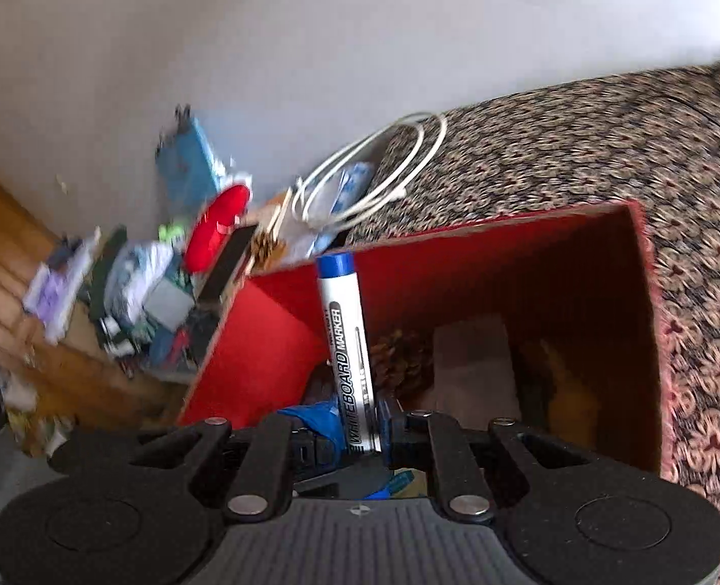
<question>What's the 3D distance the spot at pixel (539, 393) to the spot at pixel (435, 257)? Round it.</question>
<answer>about 5 in</answer>
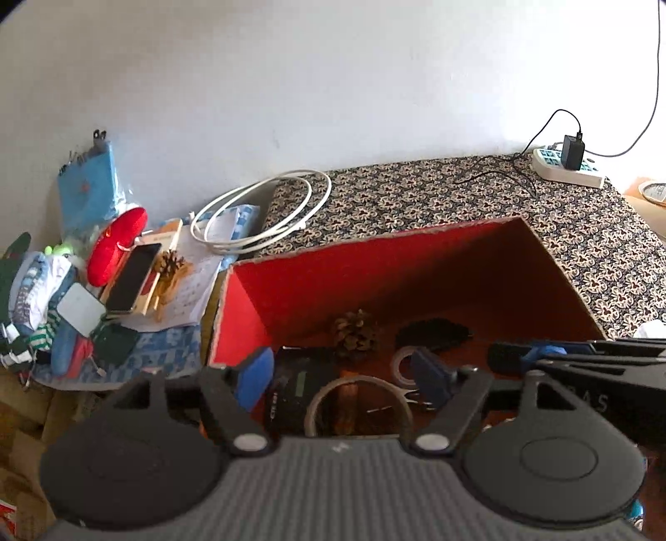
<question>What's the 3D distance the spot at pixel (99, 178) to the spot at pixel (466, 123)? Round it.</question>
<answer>about 33 in</answer>
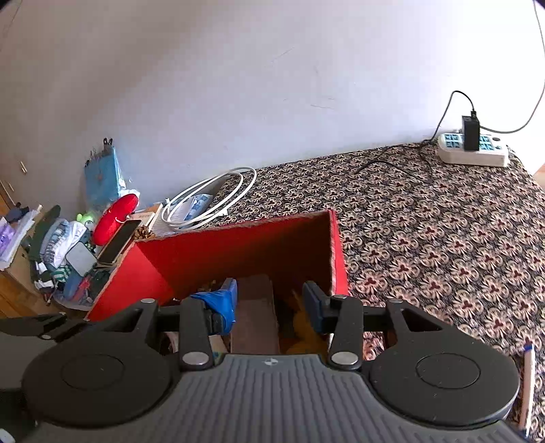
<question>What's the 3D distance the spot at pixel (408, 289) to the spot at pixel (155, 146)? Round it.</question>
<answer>about 30 in</answer>
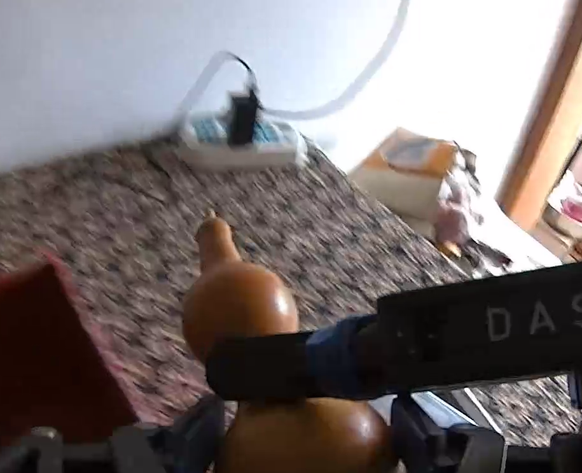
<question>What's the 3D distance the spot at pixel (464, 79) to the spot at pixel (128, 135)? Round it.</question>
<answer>about 30 in</answer>
